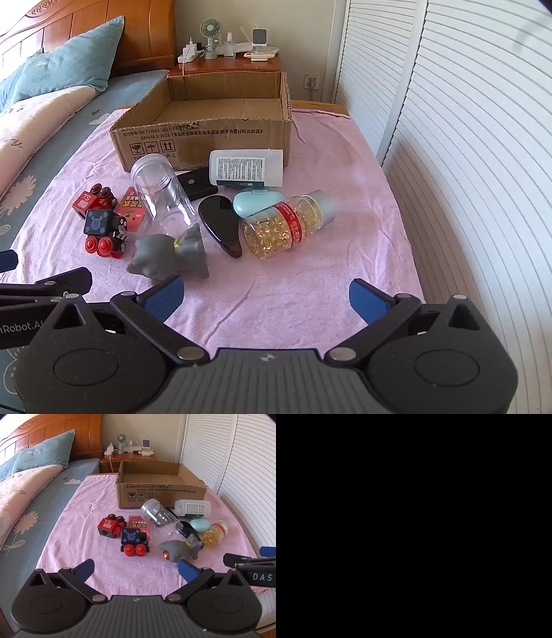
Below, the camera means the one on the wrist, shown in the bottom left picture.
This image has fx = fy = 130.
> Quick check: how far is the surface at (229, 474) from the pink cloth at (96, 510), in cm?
70.7 cm.
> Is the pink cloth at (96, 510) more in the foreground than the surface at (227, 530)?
No.
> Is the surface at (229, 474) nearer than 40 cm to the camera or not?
No.
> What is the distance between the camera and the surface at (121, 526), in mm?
278 mm.
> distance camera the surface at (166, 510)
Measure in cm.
26.8 cm.
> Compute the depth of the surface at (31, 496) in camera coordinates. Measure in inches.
20.1 in.
